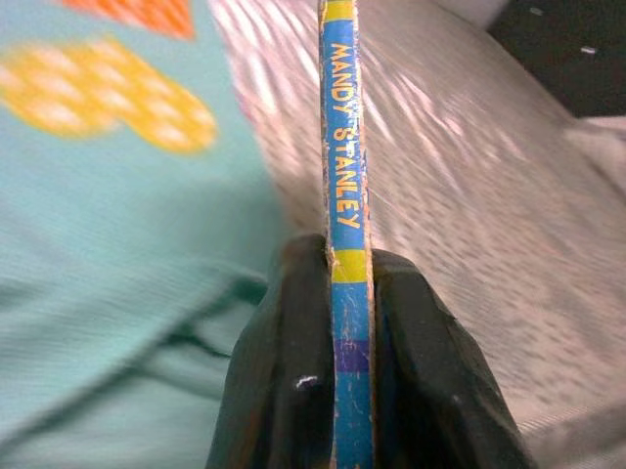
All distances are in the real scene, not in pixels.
How far is the spot at [205, 27] located from the spot at [53, 33]? -> about 15.6 cm
How far is the spot at [36, 440] located from the spot at [68, 247]? -> about 8.1 cm
How far is the spot at [473, 178] located from the spot at [515, 93]? -> about 68.1 cm
Of the two, the spot at [68, 247] and the spot at [515, 93], which one is farther back? -> the spot at [515, 93]
From where the camera sits, does the spot at [53, 33] lie nearer than the spot at [205, 27]? Answer yes or no. -> yes
Depth of the spot at [473, 178] from the viewer? -> about 48.8 cm
Is the spot at [36, 440] more remote from the camera than the spot at [606, 358]? Answer yes or no. -> no
